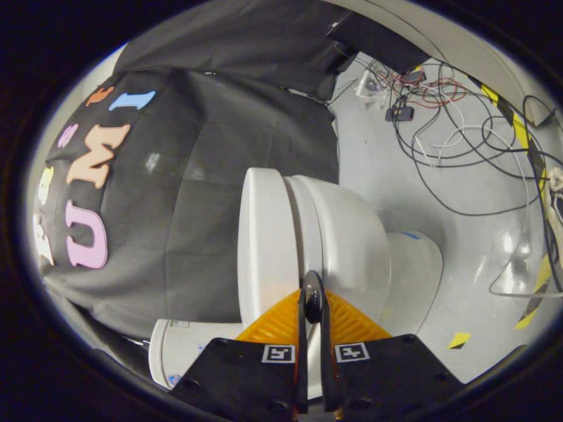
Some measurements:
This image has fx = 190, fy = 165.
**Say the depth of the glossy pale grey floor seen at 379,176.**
Approx. 57.3 centimeters

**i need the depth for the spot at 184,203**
Approx. 65.0 centimeters

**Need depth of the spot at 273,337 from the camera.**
Approx. 7.5 centimeters

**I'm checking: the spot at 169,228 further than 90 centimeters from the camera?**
No

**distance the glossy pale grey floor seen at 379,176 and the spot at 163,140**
Approx. 85.9 centimeters

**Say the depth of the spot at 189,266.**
Approx. 61.1 centimeters

